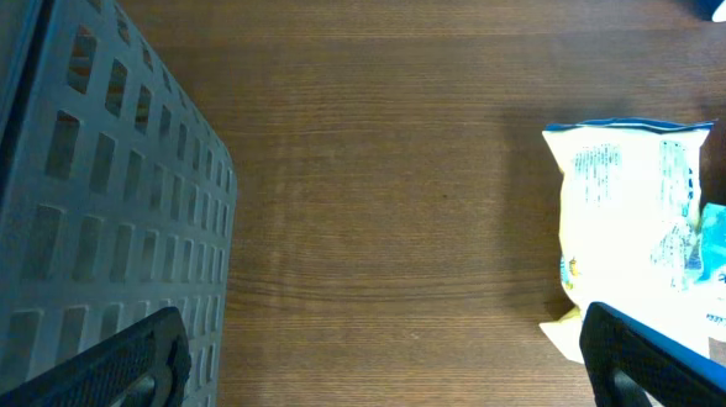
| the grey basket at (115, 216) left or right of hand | left |
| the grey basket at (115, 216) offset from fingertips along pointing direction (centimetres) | 8 |
